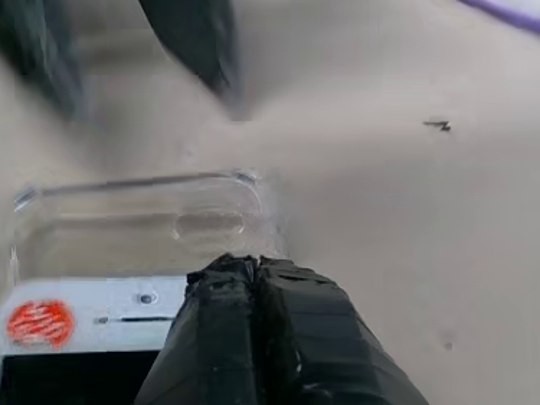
Tell me if the spot at 343,172 is nearer to the camera than 370 mm. Answer yes or no. Yes
Between the spot at 52,314 and the spot at 176,196, what's closest to the camera? spot at 52,314
Quick one: the spot at 461,22 or the spot at 72,75, which is farther out from the camera? spot at 461,22
